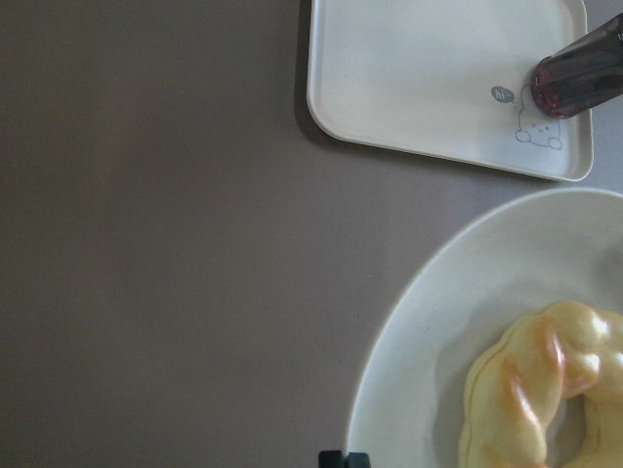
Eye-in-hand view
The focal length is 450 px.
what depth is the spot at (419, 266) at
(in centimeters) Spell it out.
Thirty-nine centimetres

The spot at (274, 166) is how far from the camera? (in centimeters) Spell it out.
Thirty-five centimetres

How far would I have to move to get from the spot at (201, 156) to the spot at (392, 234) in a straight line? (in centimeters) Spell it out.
Seventeen centimetres

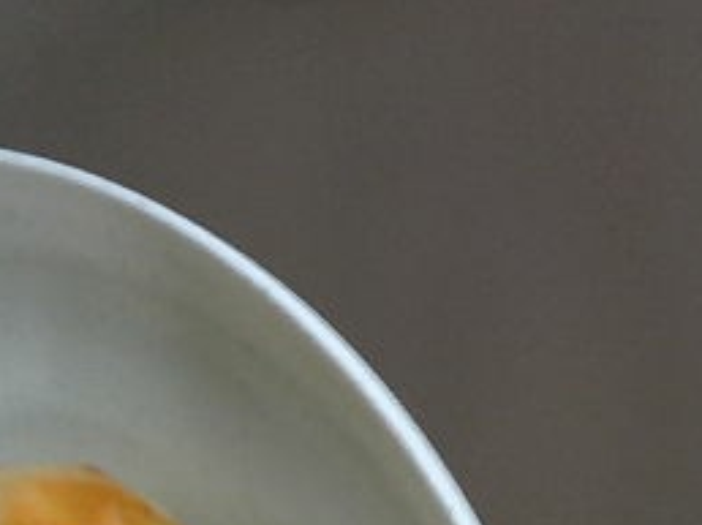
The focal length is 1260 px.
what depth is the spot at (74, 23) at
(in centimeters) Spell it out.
Forty-four centimetres

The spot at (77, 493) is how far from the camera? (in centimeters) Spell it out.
Eighteen centimetres

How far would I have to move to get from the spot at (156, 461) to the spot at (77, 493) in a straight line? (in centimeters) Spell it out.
One centimetre

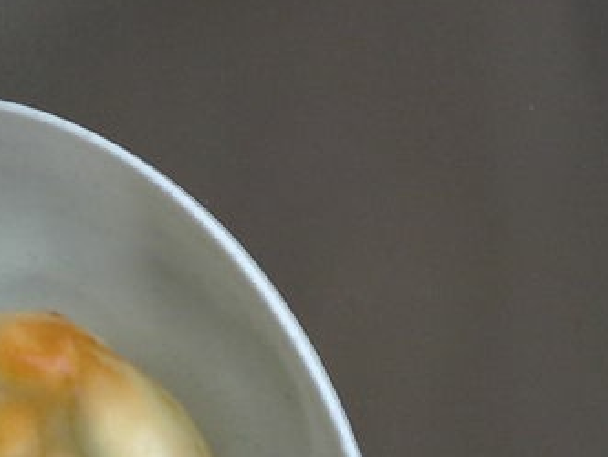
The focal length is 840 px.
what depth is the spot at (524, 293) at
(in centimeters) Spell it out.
Thirty-three centimetres

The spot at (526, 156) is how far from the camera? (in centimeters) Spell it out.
Thirty-three centimetres

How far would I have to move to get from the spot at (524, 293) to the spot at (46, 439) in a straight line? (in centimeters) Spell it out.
Twenty-one centimetres

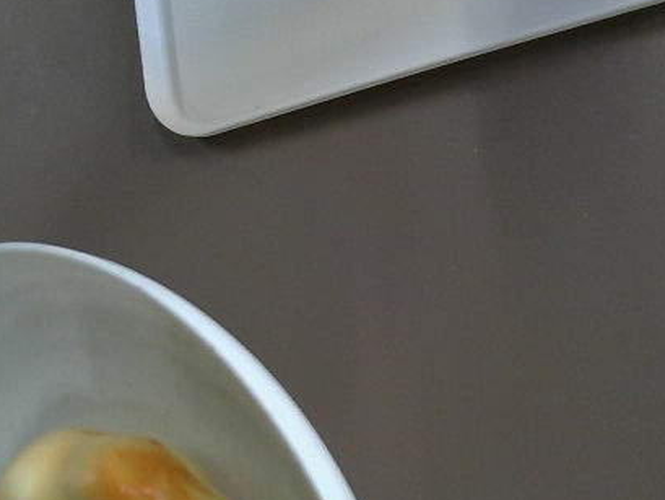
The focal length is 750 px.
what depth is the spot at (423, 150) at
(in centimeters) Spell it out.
Thirty-six centimetres

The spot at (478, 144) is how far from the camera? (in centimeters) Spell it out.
Thirty-five centimetres

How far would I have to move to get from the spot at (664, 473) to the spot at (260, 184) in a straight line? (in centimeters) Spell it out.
Twenty-four centimetres

